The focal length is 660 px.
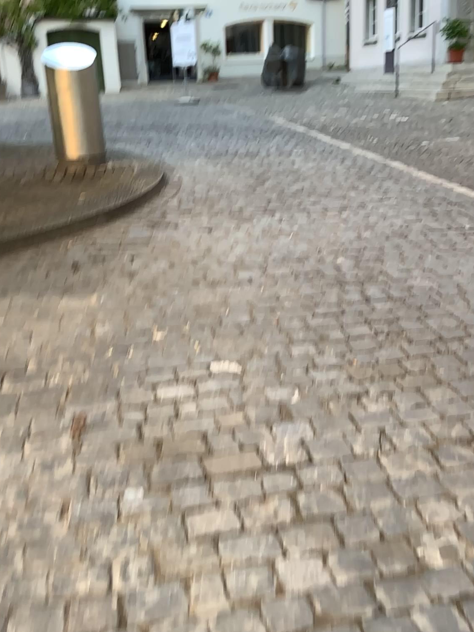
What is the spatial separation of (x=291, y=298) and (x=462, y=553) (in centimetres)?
195

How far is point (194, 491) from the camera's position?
82.9 inches

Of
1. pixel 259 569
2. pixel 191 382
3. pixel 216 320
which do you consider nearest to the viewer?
pixel 259 569

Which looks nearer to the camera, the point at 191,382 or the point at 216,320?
the point at 191,382

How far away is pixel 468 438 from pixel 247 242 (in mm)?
2469

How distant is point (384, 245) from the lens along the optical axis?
14.9ft

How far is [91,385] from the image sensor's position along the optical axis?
8.92ft

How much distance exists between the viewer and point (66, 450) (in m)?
2.29

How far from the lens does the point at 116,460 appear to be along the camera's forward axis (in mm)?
2250

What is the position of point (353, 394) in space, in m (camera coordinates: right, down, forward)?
(0.47, 0.32, 2.67)

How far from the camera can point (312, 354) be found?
3009 mm

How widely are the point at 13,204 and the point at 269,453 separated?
131 inches

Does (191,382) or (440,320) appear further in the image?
(440,320)

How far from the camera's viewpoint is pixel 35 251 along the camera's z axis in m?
4.23

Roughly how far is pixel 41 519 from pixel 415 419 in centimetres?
137

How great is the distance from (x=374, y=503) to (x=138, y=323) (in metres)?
1.64

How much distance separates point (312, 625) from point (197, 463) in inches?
28.7

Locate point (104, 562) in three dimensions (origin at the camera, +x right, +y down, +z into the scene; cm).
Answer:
(-36, 66, 181)

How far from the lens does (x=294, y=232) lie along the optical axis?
477cm

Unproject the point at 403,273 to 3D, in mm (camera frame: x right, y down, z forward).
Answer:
(1019, -262, 4024)

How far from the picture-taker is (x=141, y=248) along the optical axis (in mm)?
4370

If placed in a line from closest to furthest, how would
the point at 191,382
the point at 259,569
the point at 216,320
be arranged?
the point at 259,569
the point at 191,382
the point at 216,320
